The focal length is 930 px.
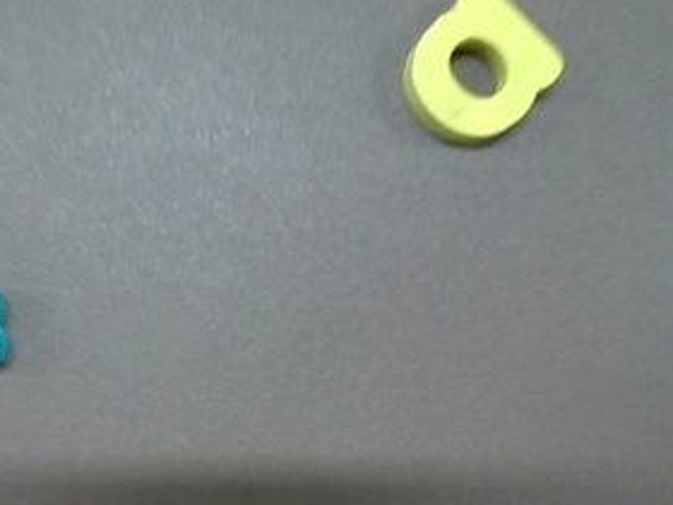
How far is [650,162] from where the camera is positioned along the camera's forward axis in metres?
0.196

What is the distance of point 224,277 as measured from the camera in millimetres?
182

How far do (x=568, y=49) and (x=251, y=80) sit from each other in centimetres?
6.2

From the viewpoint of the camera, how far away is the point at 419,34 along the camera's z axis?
0.192 meters

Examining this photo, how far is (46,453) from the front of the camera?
0.174 meters

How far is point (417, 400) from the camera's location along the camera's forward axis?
18.6 cm

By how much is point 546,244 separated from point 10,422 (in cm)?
11.1

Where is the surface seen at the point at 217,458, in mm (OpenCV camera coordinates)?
(-23, 40, 179)

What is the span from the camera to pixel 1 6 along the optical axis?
18.0cm

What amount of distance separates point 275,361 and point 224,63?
0.059 metres

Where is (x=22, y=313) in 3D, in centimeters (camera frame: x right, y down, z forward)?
(-6.1, 1.2, 17.6)

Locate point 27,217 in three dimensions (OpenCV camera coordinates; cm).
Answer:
(-6.0, -0.7, 17.7)

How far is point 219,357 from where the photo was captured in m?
0.181

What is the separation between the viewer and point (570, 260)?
192 mm

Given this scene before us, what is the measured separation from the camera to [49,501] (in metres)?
0.173

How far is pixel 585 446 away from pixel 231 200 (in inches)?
3.35

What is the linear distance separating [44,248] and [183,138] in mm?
35

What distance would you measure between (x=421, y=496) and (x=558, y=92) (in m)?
0.083
